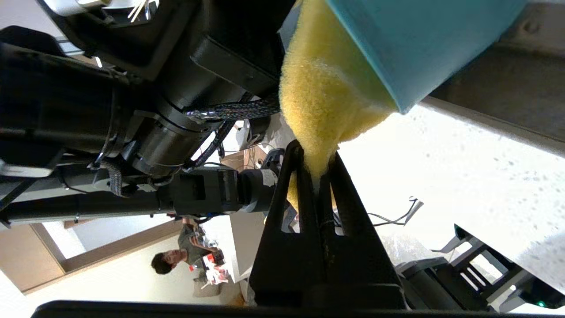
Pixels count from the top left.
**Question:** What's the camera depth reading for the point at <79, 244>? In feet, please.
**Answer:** That's 13.6 ft.

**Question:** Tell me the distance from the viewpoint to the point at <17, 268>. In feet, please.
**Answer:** Around 11.2 ft.

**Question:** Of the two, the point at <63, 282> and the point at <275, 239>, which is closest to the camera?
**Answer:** The point at <275, 239>, by the look of it.

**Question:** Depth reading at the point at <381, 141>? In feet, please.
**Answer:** Roughly 1.1 ft from the viewpoint.

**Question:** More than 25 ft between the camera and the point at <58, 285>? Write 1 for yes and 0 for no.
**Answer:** 0

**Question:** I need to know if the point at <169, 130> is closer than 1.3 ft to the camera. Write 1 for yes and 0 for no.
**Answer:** 1

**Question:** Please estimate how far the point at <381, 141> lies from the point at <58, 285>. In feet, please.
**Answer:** Just about 15.6 ft.

